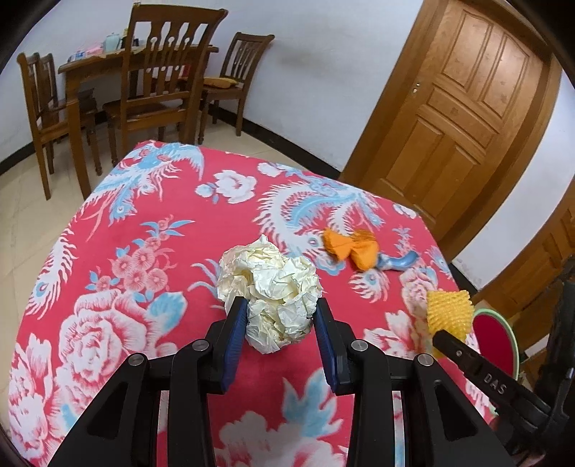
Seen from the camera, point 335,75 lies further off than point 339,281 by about 87.8 centimeters.
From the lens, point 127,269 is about 16.0 centimeters away.
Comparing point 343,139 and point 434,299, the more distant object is point 343,139.
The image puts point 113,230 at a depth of 17.9 centimeters.
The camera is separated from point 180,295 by 16.6 centimeters.
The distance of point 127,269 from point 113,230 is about 5.4 centimeters.
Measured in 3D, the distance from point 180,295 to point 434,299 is 24.4 centimeters.
